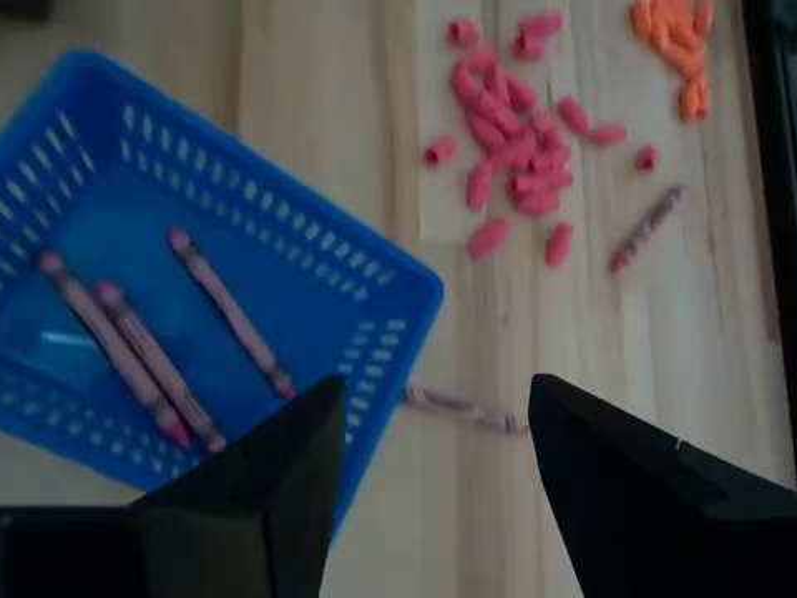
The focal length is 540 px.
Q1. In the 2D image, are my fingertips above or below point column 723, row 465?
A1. Above

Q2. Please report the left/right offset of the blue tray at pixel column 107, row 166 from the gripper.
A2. 4.9 inches to the left

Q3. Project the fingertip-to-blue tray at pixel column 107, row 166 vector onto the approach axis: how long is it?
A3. 4.9 inches

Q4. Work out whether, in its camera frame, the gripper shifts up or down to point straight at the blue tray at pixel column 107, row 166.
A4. Up

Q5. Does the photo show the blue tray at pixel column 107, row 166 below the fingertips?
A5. No

